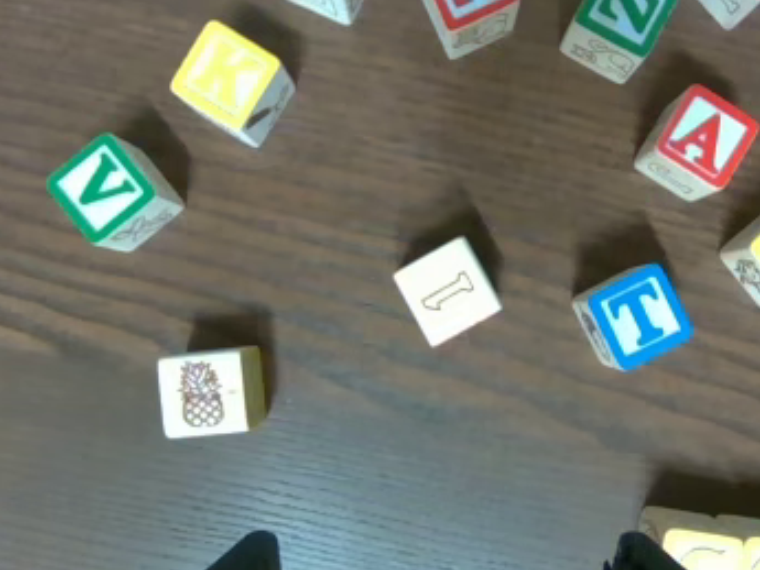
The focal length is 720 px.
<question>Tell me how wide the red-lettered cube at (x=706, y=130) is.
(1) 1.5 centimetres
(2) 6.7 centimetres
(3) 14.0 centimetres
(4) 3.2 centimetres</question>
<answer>4</answer>
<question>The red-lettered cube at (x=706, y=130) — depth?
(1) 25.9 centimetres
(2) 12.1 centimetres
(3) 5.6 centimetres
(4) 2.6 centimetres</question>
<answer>1</answer>
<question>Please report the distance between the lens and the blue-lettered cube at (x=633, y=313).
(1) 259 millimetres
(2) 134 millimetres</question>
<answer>1</answer>
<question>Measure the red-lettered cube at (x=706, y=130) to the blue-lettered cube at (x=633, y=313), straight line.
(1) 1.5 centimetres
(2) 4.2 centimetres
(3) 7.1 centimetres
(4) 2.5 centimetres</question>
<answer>3</answer>
